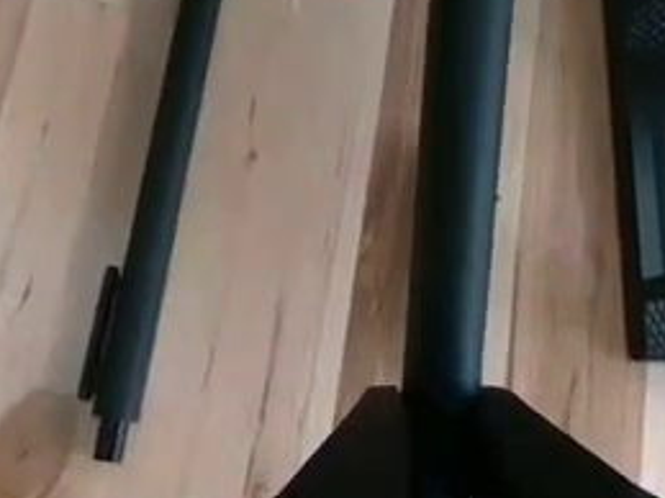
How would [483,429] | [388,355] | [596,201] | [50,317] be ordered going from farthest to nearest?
[596,201] > [388,355] > [50,317] > [483,429]

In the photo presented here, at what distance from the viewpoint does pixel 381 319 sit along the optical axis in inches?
8.06

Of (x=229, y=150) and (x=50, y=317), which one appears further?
(x=229, y=150)

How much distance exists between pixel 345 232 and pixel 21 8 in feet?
0.300

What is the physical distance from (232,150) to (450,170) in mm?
116

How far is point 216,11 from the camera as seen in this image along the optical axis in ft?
0.682

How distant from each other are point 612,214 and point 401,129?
66 millimetres

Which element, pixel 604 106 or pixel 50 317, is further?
pixel 604 106

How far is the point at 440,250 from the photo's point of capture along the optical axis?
0.311 feet

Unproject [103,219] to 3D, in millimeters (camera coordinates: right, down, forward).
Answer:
(-51, -7, 190)

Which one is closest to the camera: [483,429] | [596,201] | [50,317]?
[483,429]

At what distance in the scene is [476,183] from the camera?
0.310 ft

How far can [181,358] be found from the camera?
7.40 inches

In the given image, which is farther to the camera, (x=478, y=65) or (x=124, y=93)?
(x=124, y=93)

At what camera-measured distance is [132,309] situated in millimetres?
185

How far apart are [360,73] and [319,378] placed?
0.265ft

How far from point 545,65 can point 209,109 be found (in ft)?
0.324

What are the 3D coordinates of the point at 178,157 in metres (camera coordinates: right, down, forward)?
(-0.036, -0.021, 0.196)

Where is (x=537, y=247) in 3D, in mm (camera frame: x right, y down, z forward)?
(56, 0, 224)

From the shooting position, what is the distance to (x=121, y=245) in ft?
0.623

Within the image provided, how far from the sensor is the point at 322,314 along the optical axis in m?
0.201

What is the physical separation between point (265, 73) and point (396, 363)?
0.079m

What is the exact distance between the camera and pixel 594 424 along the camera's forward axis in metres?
0.216
